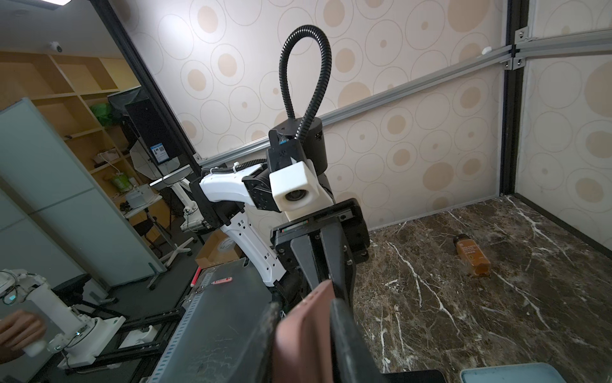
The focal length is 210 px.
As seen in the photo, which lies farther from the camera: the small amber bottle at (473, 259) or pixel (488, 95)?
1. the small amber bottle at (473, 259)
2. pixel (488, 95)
2. pixel (488, 95)
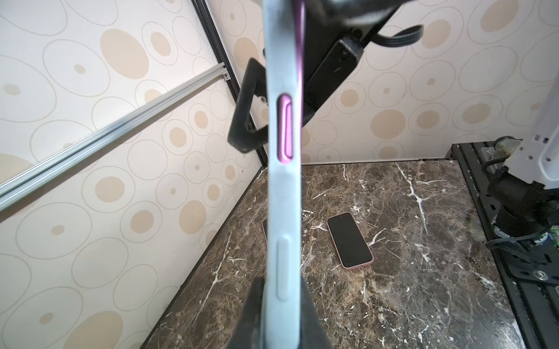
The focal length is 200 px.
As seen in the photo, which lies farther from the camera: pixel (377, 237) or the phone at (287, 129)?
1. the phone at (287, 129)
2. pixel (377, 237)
2. pixel (377, 237)
